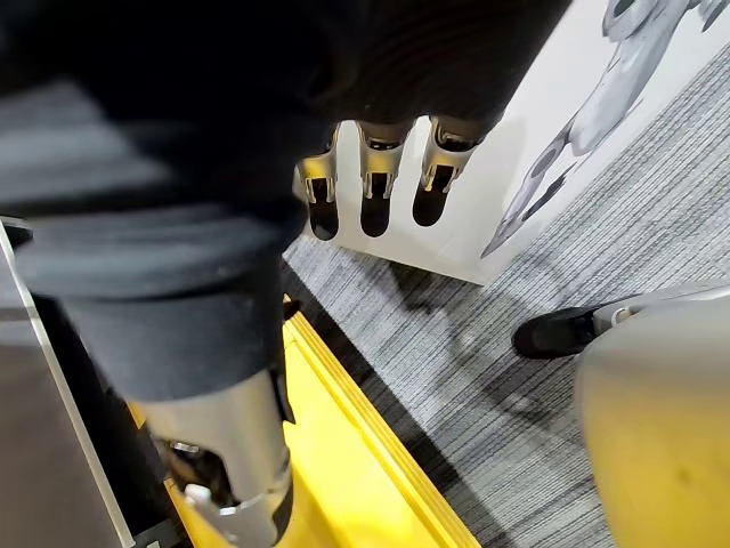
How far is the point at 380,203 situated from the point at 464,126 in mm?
73

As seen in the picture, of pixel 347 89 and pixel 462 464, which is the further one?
pixel 462 464

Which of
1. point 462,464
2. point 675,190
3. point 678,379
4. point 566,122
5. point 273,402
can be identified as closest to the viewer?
point 273,402

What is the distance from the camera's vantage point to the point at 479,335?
0.574 metres

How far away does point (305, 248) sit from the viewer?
750mm

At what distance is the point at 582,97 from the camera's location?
0.878ft

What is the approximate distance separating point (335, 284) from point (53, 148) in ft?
2.208

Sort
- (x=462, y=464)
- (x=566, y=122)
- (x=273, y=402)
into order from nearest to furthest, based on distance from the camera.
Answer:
(x=273, y=402) → (x=566, y=122) → (x=462, y=464)

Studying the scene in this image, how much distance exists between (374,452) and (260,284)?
455 mm

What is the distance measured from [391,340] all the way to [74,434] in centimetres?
81.3

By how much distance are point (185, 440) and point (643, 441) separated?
223mm

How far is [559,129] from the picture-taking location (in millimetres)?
291

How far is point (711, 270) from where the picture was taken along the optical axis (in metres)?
0.429

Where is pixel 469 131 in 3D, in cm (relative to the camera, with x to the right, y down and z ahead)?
(3.0, -4.0, 8.8)

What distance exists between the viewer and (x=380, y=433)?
1.564ft

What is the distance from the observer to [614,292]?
1.570 feet

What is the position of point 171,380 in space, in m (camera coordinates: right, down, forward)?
(-0.032, 0.016, 0.059)

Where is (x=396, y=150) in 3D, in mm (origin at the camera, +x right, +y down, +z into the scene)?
(15, -49, 122)

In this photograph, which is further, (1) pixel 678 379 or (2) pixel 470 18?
(1) pixel 678 379

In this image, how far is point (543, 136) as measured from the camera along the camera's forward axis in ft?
0.939

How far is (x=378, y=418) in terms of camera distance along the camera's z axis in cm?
49.9

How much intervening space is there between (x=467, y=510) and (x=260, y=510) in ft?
2.147

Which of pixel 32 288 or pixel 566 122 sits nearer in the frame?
pixel 32 288
